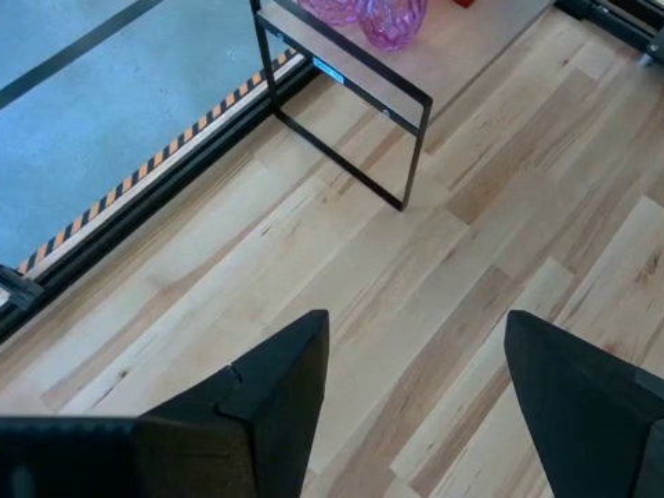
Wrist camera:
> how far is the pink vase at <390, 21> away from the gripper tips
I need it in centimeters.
Estimated at 34.4 cm.
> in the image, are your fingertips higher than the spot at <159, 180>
No.
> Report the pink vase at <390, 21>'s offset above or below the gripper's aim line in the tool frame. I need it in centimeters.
You'd move 11.1 cm up.
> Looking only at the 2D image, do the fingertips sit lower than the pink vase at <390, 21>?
Yes.
